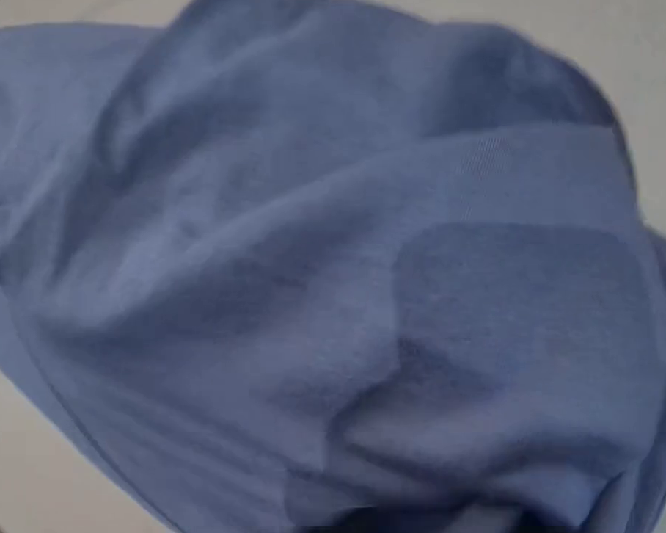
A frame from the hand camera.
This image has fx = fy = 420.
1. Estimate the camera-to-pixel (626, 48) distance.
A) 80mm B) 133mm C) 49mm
B
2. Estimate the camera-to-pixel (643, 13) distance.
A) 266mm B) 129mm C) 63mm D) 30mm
B
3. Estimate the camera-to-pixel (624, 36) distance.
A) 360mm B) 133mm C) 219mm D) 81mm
B
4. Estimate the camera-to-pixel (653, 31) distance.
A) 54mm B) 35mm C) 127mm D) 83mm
C
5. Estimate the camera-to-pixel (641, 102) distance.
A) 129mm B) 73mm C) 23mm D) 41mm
A
